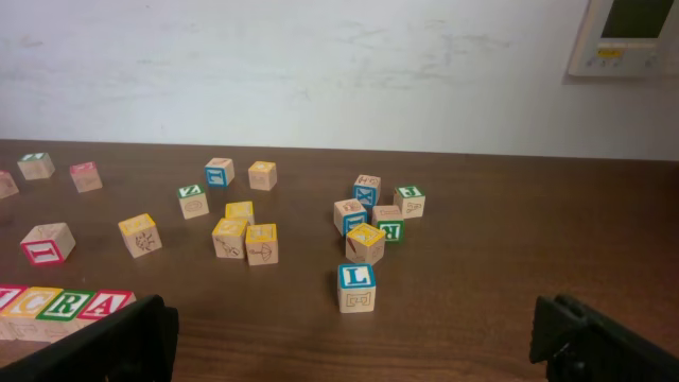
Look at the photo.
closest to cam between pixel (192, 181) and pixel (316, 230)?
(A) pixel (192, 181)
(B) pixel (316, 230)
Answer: B
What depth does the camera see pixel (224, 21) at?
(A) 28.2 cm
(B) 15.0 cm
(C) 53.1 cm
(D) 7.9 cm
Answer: C
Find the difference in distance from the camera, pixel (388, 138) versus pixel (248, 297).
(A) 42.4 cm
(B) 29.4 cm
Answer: B
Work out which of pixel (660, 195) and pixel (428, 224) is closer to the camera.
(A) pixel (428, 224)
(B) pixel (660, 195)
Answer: A
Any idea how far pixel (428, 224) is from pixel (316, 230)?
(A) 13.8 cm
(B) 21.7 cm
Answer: A
